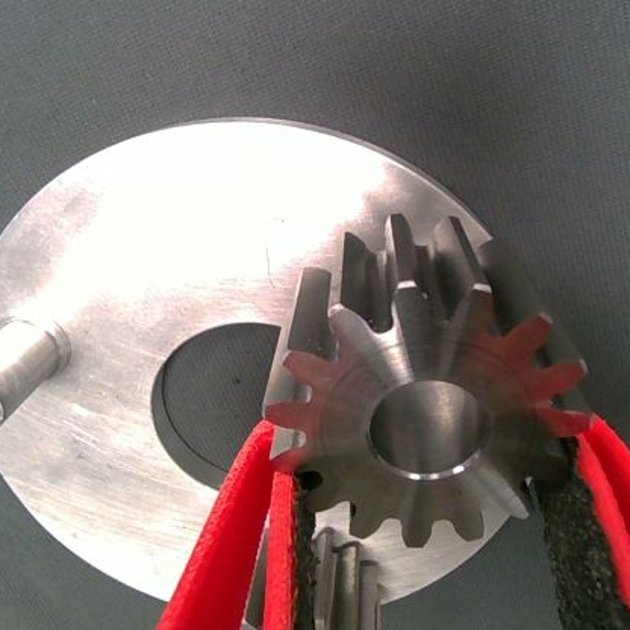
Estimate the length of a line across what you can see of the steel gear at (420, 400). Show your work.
True span ~ 4.8 cm
Endpoints: (312, 268), (514, 516)
Apparent span = sqrt((514 - 312)**2 + (516 - 268)**2) = 320 px
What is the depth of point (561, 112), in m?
0.12
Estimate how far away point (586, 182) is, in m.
0.12
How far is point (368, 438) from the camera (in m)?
0.07
